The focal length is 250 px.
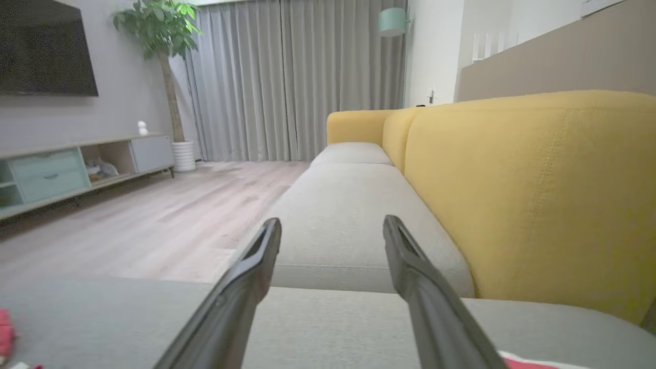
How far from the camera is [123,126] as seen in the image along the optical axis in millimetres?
2537

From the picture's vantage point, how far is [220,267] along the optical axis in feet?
3.724

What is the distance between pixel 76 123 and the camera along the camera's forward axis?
6.816 ft

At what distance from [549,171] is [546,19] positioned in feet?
4.063

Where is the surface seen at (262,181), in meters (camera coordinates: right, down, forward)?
(-0.685, -0.249, 2.621)

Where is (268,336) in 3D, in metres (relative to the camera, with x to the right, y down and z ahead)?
(-0.074, 0.163, 0.312)

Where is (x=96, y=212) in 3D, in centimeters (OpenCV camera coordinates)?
(-173.5, 5.7, 184.4)

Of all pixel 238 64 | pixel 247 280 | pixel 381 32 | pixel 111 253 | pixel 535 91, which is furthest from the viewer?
pixel 238 64

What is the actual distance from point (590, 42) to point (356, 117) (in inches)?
83.43

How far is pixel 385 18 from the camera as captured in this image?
2600 millimetres

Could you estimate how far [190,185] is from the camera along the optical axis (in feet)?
8.295

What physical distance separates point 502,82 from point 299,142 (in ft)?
9.435

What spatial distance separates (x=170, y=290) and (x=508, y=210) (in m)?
0.609

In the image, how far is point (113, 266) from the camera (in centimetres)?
116.7

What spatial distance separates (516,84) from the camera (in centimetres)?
93.8

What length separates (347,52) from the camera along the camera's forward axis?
3.202 m

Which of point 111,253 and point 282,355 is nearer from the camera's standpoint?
point 282,355

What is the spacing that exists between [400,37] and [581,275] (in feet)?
11.431

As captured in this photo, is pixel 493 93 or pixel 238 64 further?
pixel 238 64

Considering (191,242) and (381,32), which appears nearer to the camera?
(191,242)

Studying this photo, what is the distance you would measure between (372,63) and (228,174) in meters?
2.274

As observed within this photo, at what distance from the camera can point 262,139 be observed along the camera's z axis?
144.59 inches

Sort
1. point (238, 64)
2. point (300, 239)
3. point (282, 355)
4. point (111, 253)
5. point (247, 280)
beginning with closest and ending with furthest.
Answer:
point (247, 280)
point (282, 355)
point (300, 239)
point (111, 253)
point (238, 64)
